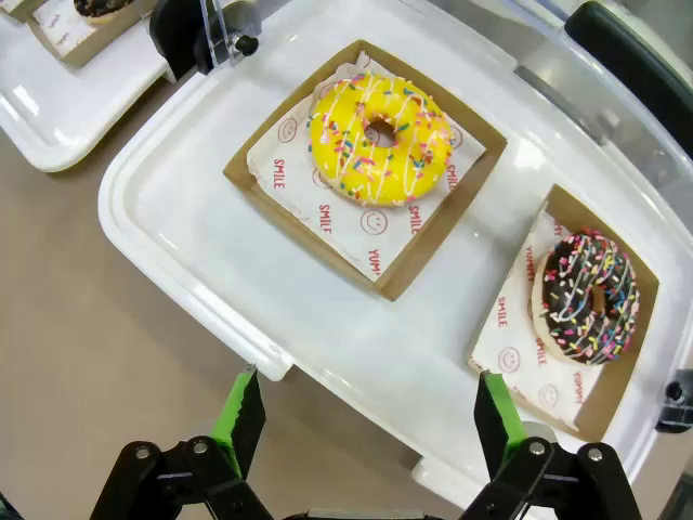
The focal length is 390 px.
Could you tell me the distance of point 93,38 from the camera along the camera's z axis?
0.24 m

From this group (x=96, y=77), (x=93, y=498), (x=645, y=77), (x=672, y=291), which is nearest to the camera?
(x=645, y=77)

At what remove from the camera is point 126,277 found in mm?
238

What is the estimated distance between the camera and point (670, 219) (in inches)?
11.06

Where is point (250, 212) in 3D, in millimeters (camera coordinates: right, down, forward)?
(-63, -37, 247)

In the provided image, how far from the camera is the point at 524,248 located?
26.3 cm

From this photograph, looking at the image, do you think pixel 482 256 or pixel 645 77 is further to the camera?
pixel 482 256

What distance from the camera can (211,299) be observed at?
21.9cm

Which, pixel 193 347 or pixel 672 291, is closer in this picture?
pixel 193 347

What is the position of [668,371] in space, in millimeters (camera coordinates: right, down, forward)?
(279, 88, 250)

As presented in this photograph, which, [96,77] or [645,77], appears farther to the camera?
[96,77]

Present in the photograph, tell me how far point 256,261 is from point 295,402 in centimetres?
9.3

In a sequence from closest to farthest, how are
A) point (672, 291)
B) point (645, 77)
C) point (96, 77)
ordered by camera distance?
point (645, 77), point (96, 77), point (672, 291)

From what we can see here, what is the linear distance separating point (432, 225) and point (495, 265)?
55 mm

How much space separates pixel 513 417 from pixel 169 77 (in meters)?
0.31

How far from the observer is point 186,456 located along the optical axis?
0.295 ft

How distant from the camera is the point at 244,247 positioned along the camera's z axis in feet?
0.80

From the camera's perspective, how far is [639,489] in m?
0.25

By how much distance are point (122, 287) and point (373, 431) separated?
193mm

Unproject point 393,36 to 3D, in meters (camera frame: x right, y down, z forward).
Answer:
(0.038, -0.192, 0.283)

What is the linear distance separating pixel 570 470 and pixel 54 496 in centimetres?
33.4

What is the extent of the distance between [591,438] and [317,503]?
19.8 cm

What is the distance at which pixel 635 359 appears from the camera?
0.763 feet
